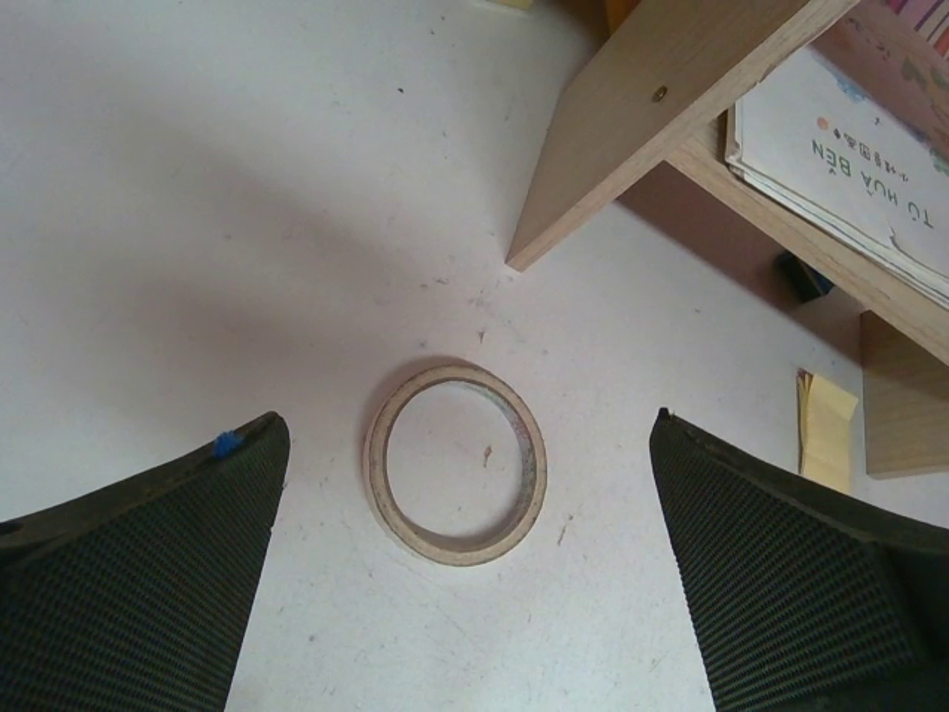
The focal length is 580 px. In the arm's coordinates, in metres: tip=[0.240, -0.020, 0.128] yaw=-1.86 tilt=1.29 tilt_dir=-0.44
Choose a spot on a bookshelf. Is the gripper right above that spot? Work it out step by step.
Bookshelf: at (668, 106)
Spot straight below the gripper: (339, 489)
Offset right in the picture ~ 0.090 m
Offset up in the picture ~ 0.145 m
Picture right, in the arm's axes = (cos(yaw), sin(yaw)) = (cos(-1.86), sin(-1.86)) = (-0.285, -0.958)
Picture up, in the arm's axes = (-sin(yaw), cos(yaw)) = (0.958, -0.285)
Move = offset right * picture right + offset up * picture up = 0.090 * (-0.285, -0.958) + 0.145 * (0.958, -0.285) = (0.113, -0.128) m
New position = tip + move = (0.240, -0.020) + (0.113, -0.128) = (0.353, -0.148) m
Length of the move = sqrt(0.113**2 + (-0.128)**2) = 0.171 m
Lined up (within 0.02 m)? 0.171 >= 0.02, so no
